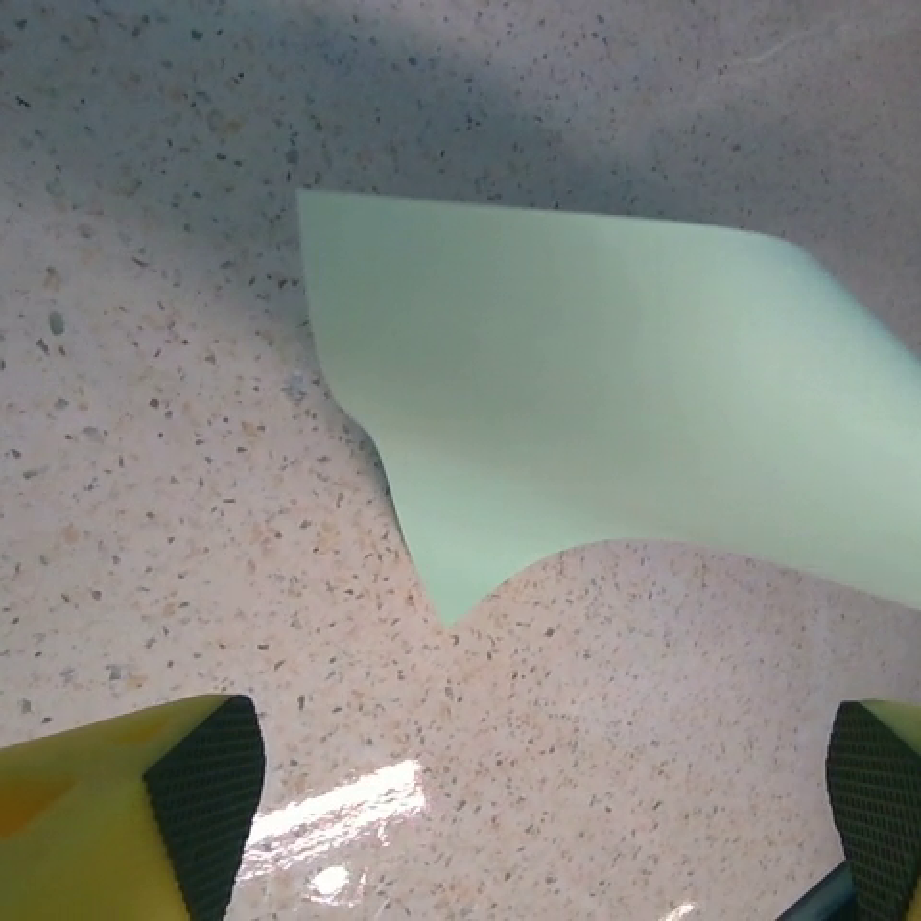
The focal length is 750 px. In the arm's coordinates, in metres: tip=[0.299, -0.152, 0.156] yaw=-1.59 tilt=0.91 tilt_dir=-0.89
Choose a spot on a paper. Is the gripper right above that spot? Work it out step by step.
Paper: pixel (561, 378)
Spot straight below the gripper: (163, 609)
Offset right in the image ~ 0.041 m
Offset up in the image ~ 0.054 m
Image right, in the arm's axes = (cos(yaw), sin(yaw)) = (cos(-1.59), sin(-1.59)) = (-0.019, -1.000)
Image up, in the arm's axes = (-sin(yaw), cos(yaw)) = (1.000, -0.019)
Move = offset right * image right + offset up * image up = 0.041 * (-0.019, -1.000) + 0.054 * (1.000, -0.019) = (0.053, -0.042) m
Target = tip + move = (0.299, -0.152) + (0.053, -0.042) = (0.352, -0.194) m
Distance to move = sqrt(0.053**2 + (-0.042)**2) = 0.068 m
Lined up (within 0.02 m)? 0.068 >= 0.02, so no
